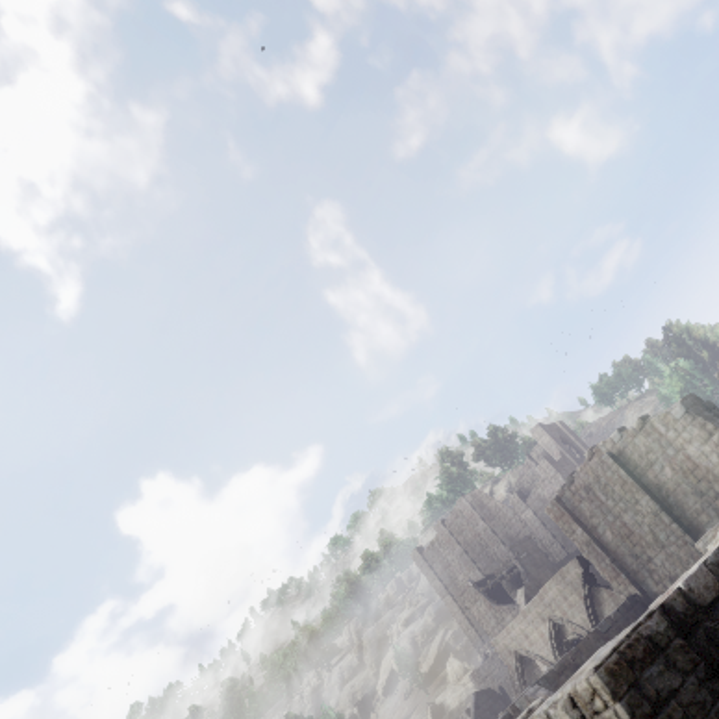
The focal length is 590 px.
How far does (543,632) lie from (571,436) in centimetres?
3241

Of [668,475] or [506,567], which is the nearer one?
[668,475]

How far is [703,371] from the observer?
62.5 meters

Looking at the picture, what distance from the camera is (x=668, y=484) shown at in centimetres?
2748

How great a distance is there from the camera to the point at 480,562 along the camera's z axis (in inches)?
2479

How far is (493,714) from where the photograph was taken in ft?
145

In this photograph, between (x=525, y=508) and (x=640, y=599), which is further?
(x=525, y=508)

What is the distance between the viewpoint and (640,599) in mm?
30175

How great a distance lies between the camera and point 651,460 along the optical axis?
91.4 feet

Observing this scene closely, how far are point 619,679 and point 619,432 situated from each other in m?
24.6

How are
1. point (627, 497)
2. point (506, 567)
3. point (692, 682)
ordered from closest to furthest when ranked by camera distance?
point (692, 682)
point (627, 497)
point (506, 567)

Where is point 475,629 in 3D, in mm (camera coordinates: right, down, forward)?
(12513, 27998, 63438)

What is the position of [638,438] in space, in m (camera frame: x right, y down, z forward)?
(13.70, 3.80, 28.12)

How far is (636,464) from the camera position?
28.6 meters

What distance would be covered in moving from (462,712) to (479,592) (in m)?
40.9

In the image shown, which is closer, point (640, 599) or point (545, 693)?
point (545, 693)

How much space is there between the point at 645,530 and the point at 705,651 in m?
24.8

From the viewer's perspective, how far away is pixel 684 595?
765 centimetres

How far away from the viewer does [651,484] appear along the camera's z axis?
28.2m

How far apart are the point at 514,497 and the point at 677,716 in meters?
55.9

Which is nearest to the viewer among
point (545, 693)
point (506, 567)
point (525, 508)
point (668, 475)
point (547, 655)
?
point (545, 693)

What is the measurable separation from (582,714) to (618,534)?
26866mm

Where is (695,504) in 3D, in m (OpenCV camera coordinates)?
(15.59, 6.67, 26.58)
